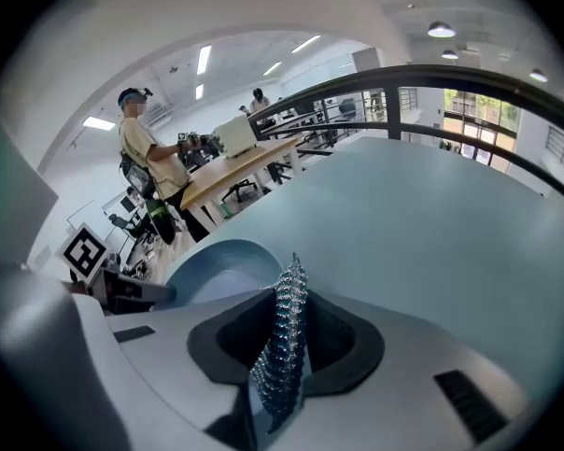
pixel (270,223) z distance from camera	10.8 in
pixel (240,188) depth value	99.4 in
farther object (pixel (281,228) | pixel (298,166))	pixel (298,166)
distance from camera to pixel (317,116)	80.1 in
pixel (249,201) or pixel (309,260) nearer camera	pixel (309,260)
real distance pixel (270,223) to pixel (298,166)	31.3 in
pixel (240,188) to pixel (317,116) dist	74.9 in
